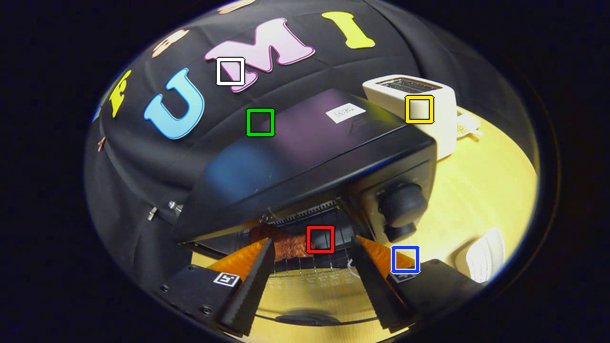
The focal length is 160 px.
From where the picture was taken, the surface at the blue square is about 8.3 centimeters away.
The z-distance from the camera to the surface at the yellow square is 17.1 centimeters.
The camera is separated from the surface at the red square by 25.7 centimeters.
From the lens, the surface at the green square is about 56.5 centimeters away.
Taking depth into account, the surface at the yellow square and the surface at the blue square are 22.9 centimeters apart.
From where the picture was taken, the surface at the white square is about 39.4 centimeters away.
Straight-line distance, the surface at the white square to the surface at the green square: 29.0 centimeters.
